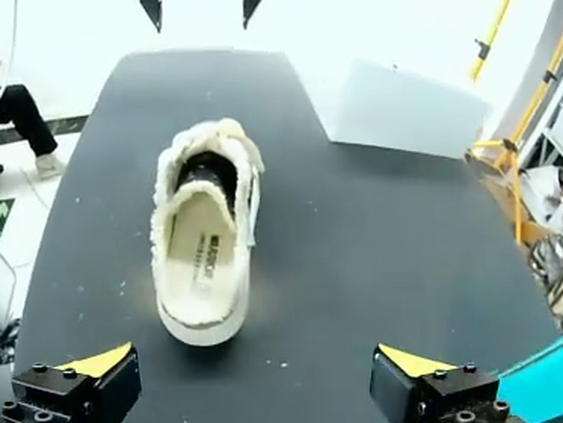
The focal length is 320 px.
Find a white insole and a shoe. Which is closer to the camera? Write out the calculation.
White insole: at (201, 286), depth ≈ 25.0 cm
Shoe: at (207, 175), depth ≈ 27.9 cm
Compare the depths: 25.0 < 27.9
Answer: white insole
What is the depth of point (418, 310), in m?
0.304
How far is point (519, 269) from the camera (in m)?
0.363
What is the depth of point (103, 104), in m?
0.474
